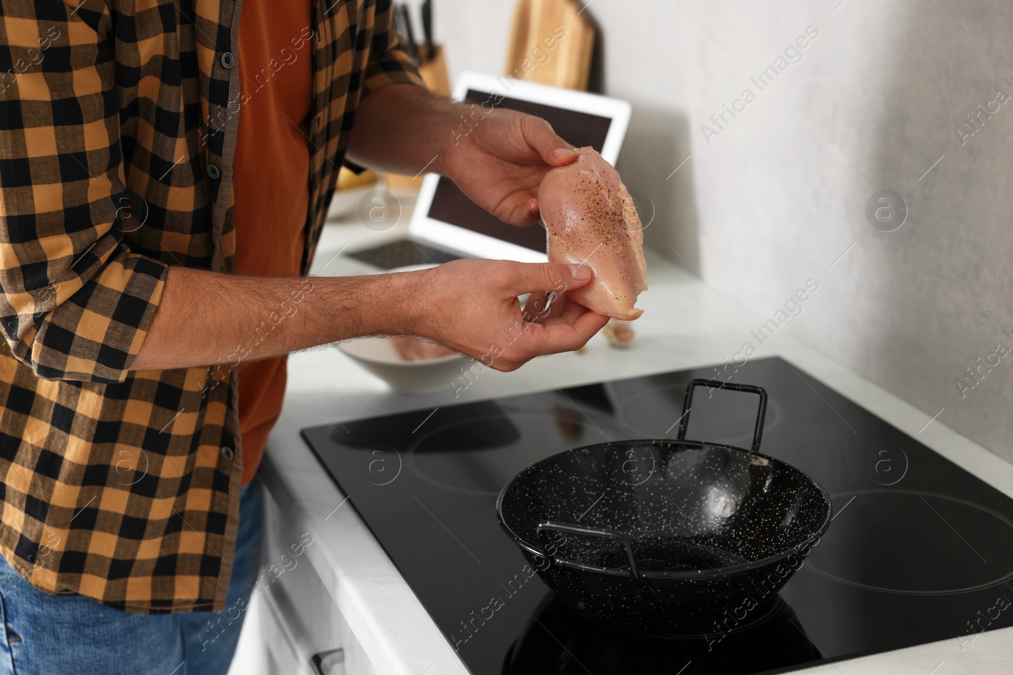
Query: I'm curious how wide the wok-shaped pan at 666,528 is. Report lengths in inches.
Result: Approximately 10.0 in.
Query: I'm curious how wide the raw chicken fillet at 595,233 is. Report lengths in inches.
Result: Approximately 3.0 in.
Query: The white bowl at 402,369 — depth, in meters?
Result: Looks like 1.368 m.
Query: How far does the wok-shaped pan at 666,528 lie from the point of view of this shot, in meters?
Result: It's 1.155 m away.
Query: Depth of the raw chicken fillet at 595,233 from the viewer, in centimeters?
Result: Approximately 114.1 cm.
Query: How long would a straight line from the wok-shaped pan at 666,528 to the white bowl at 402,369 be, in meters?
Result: Roughly 0.338 m.
